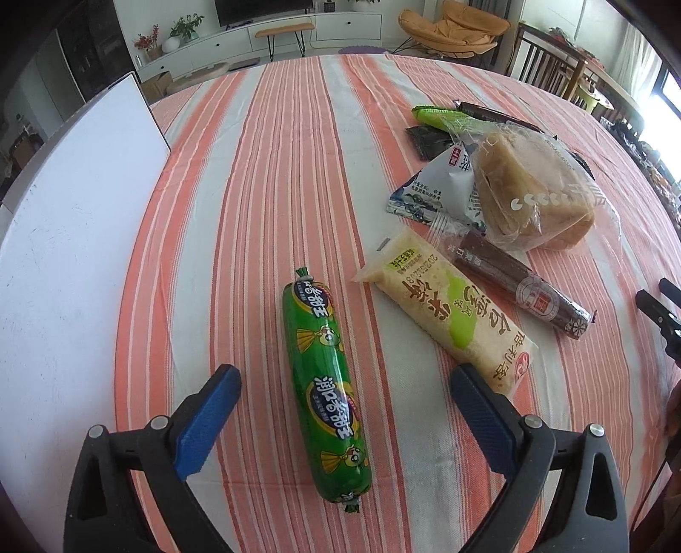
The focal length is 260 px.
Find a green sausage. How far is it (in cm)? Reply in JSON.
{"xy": [326, 396], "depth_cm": 8.9}
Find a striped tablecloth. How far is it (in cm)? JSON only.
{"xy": [264, 178], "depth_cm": 16.4}
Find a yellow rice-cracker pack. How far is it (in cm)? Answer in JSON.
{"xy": [451, 315], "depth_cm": 10.7}
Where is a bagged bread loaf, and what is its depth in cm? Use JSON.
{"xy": [532, 191], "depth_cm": 10.6}
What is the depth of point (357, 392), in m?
0.11
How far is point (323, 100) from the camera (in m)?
0.21
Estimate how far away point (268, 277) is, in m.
0.13
